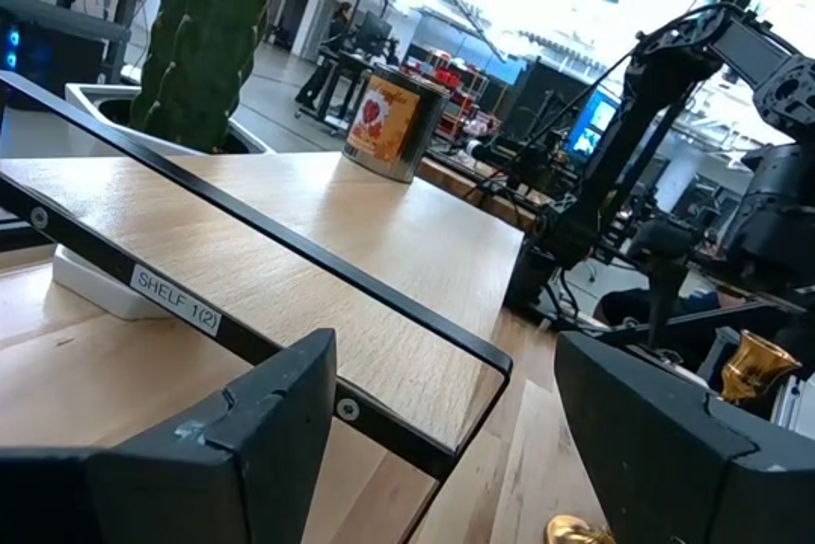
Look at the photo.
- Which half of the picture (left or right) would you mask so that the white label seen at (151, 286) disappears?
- left
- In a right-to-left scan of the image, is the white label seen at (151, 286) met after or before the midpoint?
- after
